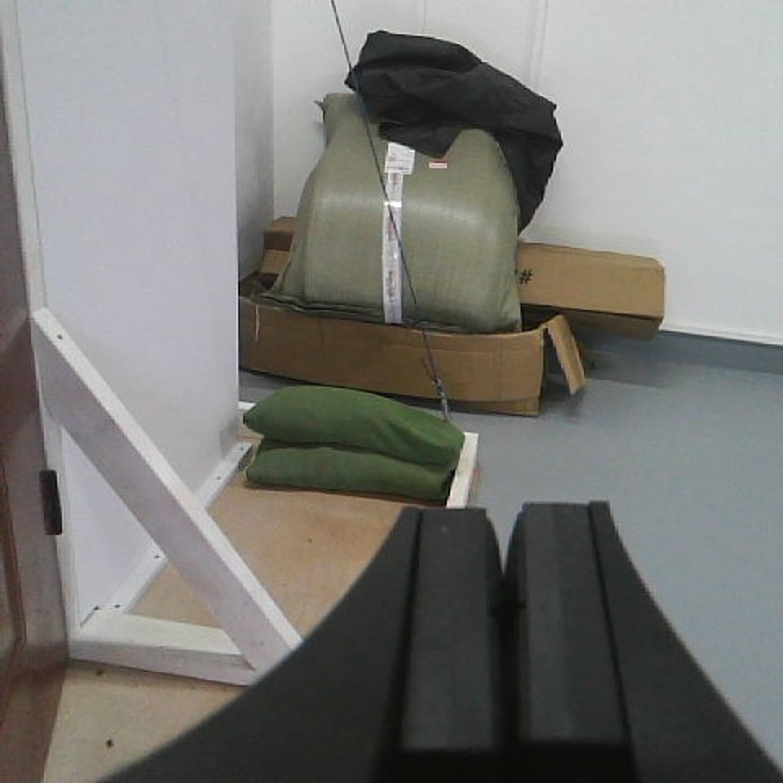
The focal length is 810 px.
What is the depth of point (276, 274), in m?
2.35
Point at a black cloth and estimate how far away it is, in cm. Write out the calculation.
Location: (465, 90)
Edge pixels: (361, 50), (551, 175)
Apparent span = sqrt((551 - 361)^2 + (175 - 50)^2) = 227 px
Actual span: about 61.3 cm
Depth = focal length * actual span / apparent span = 810 * 61.3 / 227 = 218.7 cm
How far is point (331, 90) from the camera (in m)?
2.46
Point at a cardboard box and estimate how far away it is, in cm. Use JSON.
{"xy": [377, 349], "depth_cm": 212.2}
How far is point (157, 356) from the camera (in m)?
1.40
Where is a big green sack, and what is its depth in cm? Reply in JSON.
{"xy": [400, 214], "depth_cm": 204.1}
